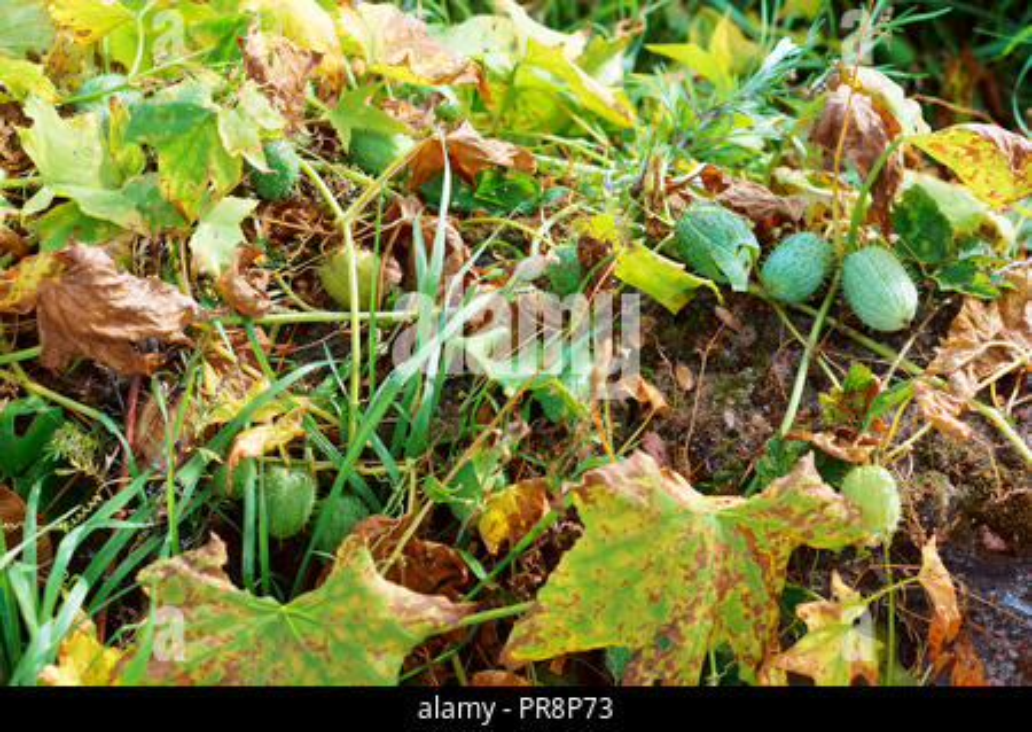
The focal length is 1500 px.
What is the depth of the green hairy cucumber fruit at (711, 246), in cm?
66.4
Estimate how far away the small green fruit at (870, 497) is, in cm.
60.4
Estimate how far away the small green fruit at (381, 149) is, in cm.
69.5
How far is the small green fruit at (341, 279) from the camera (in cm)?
66.3
